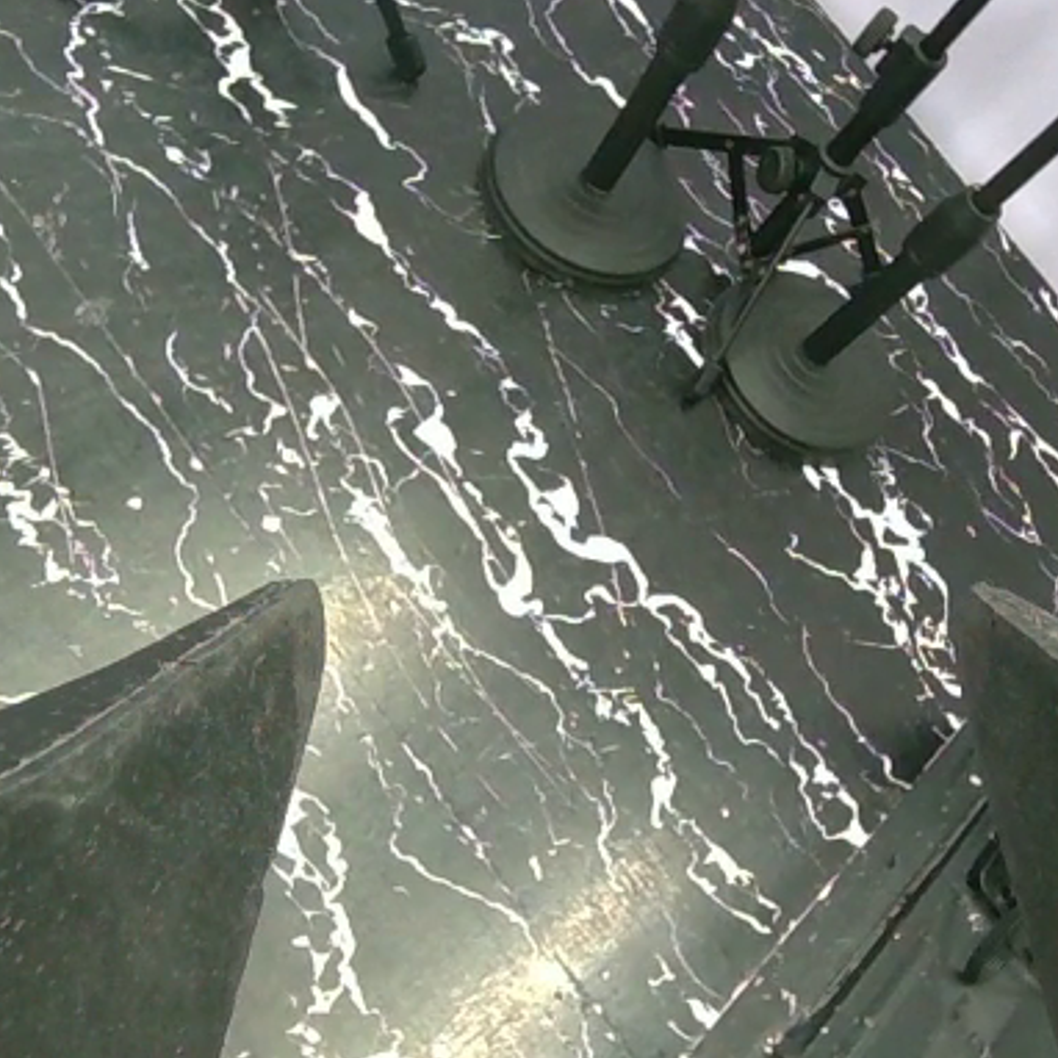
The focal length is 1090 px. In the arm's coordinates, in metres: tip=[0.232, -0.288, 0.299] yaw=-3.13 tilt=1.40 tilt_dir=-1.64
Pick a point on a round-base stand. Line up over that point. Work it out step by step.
Round-base stand: at (571, 234)
Where the gripper would land: (279, 885)
Gap right in the image ≈ 0.081 m
Gap up in the image ≈ 0.300 m
Image right, in the arm's axes = (cos(yaw), sin(yaw)) = (cos(-3.13), sin(-3.13)) = (-1.000, -0.012)
Image up, in the arm's axes = (-sin(yaw), cos(yaw)) = (0.012, -1.000)
Move = gap right × image right + gap up × image up = 0.081 × (-1.000, -0.012) + 0.300 × (0.012, -1.000) = (-0.077, -0.301) m
Goal = tip + move = (0.232, -0.288) + (-0.077, -0.301) = (0.155, -0.589) m
Length of the move = √((-0.077)² + (-0.301)²) = 0.311 m
Lined up to begin with (within 0.02 m)? 0.311 ≥ 0.02, so no
